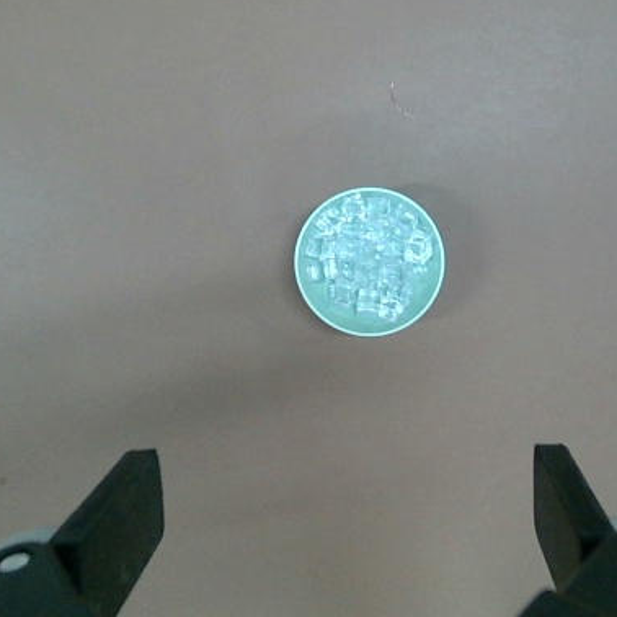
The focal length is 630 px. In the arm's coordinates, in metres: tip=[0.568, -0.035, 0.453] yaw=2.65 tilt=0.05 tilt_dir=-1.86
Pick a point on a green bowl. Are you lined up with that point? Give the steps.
Green bowl: pixel (356, 324)
Going straight down, the gripper lands at: (379, 263)
Gap right in the picture ≈ -0.022 m
Gap up in the picture ≈ -0.055 m
Picture right, in the arm's axes = (cos(yaw), sin(yaw)) = (cos(2.65), sin(2.65)) = (-0.882, 0.472)
Picture up, in the arm's axes = (-sin(yaw), cos(yaw)) = (-0.472, -0.882)
Move = gap right × picture right + gap up × picture up = -0.022 × (-0.882, 0.472) + (-0.055) × (-0.472, -0.882) = (0.045, 0.038) m
Target = tip + move = (0.568, -0.035) + (0.045, 0.038) = (0.613, 0.003) m
Length of the move = √(0.045² + 0.038²) = 0.059 m
Lined up (within 0.02 m)? 0.059 ≥ 0.02, so no
